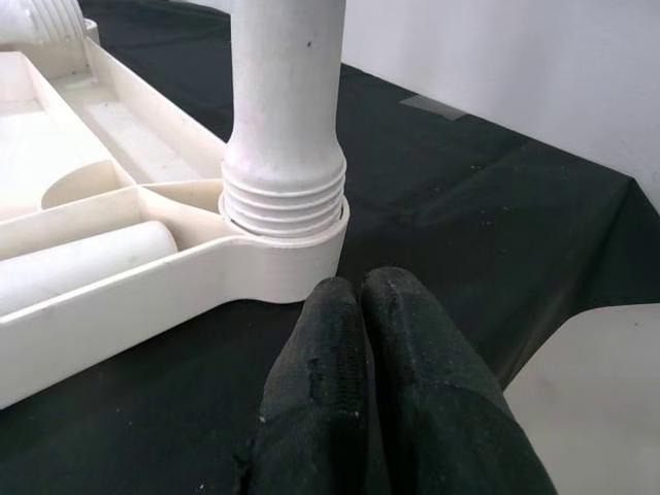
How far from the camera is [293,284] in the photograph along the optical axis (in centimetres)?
21.5

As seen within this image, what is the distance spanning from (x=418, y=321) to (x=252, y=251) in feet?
0.468

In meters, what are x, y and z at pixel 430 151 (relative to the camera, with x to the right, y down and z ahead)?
(0.083, -0.097, 0.401)

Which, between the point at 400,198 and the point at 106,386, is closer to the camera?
the point at 106,386

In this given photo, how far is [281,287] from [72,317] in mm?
92

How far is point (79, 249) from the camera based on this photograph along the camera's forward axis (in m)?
0.188

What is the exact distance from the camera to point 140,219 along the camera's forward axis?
220 millimetres

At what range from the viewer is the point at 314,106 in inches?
6.66

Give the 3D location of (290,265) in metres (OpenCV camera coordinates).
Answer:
(-0.026, 0.007, 0.207)

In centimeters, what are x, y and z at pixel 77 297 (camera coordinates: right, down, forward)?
(-10.5, 1.8, 16.3)

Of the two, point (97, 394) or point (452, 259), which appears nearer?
point (97, 394)

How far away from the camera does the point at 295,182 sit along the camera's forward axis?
0.607ft

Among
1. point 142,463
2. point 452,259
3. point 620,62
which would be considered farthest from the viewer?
point 620,62

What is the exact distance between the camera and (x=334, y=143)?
7.48 inches

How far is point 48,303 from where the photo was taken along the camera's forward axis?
15.7 centimetres

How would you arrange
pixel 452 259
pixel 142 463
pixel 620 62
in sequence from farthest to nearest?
pixel 620 62, pixel 452 259, pixel 142 463

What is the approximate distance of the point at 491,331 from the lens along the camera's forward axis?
9.44 inches

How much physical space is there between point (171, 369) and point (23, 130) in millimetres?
268

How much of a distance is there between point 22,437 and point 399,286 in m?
0.171

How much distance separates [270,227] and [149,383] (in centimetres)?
8.9

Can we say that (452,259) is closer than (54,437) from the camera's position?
No

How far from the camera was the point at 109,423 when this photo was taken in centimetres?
17.1

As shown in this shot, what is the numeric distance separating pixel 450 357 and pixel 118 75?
41.8 centimetres
